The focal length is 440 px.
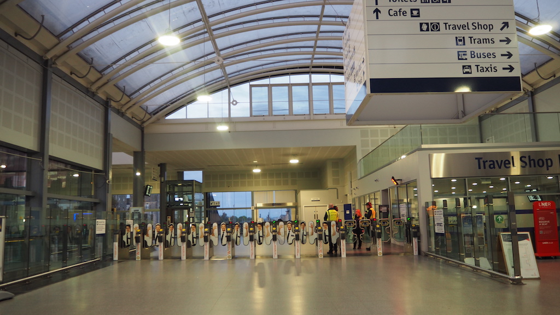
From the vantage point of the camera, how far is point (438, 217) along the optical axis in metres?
10.8

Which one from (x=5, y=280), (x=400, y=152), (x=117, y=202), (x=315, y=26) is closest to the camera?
(x=5, y=280)

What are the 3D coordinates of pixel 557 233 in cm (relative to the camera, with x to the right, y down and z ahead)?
(700, 191, 1113)

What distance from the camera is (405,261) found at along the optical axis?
1102cm

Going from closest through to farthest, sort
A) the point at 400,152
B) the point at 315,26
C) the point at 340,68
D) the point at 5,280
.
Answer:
the point at 5,280
the point at 400,152
the point at 315,26
the point at 340,68

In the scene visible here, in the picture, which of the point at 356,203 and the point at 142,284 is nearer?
the point at 142,284

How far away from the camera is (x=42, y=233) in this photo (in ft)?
32.1

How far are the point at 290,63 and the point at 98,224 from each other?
481 inches

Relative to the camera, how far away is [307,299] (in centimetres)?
656

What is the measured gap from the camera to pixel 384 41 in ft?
18.6

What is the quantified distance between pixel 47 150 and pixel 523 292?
40.6 feet

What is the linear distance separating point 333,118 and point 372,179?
430cm

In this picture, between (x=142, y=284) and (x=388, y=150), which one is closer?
(x=142, y=284)

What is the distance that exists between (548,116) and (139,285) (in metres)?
12.2

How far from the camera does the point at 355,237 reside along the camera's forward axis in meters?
15.2

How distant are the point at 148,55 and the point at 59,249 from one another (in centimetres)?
803

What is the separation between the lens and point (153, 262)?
12422mm

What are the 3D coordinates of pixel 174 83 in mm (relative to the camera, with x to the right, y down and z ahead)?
(-4489, -3160, 18812)

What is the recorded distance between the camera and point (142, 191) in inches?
834

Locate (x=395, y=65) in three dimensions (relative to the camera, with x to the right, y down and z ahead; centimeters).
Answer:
(146, -116, 561)

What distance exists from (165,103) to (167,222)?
25.4 feet

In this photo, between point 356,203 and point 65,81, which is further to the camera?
point 356,203

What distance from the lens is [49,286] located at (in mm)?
8484
